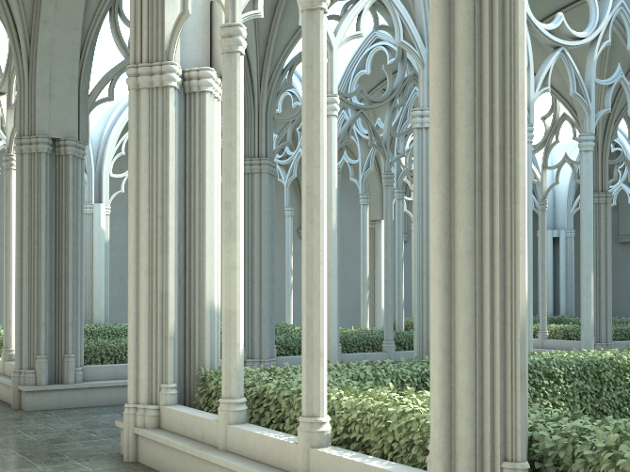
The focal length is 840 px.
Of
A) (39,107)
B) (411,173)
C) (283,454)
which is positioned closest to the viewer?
(283,454)

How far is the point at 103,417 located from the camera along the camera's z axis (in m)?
11.3

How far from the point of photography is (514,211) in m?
4.59

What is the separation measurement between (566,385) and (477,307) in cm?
666

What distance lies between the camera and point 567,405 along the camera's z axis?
10531 mm

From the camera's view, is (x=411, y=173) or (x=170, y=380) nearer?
(x=170, y=380)

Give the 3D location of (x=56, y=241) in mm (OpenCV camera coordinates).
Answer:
(-3913, 77, 12528)

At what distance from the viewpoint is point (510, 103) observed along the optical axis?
464 centimetres

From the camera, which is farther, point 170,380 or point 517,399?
point 170,380

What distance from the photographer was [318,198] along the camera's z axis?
20.3 ft

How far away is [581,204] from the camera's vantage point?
1249 cm

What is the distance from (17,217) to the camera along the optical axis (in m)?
12.4

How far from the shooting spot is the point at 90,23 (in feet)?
42.2

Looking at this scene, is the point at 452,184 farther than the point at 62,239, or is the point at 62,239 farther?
the point at 62,239

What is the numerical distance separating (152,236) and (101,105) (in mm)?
15439

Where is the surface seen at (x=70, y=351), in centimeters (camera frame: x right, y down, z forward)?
(-368, 173, 1235)

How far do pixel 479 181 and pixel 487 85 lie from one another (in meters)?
0.53

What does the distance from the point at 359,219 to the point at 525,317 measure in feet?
89.4

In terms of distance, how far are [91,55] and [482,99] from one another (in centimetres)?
983

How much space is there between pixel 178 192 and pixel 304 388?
3.30 metres

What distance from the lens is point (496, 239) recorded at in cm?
460

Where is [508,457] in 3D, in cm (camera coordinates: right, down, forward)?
(105, 120, 450)

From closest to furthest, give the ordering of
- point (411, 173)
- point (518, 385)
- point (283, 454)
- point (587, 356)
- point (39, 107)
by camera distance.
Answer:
1. point (518, 385)
2. point (283, 454)
3. point (587, 356)
4. point (39, 107)
5. point (411, 173)
